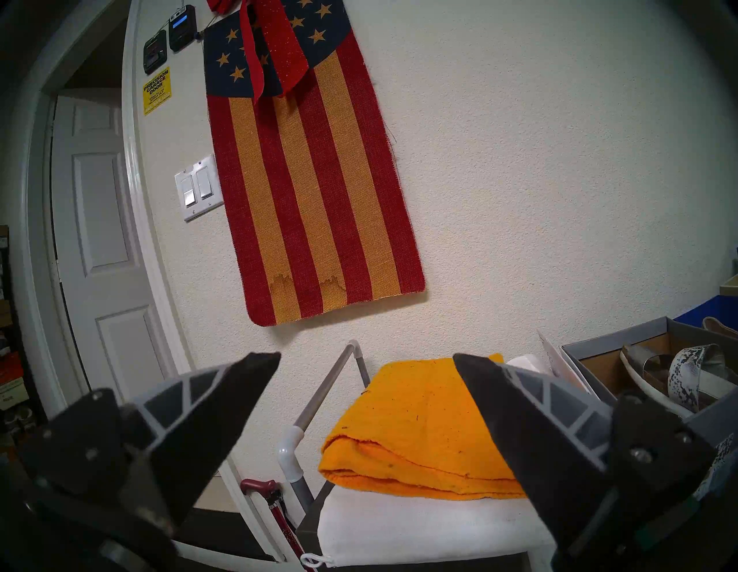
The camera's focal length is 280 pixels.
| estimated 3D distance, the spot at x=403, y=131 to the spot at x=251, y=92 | 32.6 cm |
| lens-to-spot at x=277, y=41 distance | 47.6 cm |
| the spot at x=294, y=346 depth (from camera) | 55.4 cm |
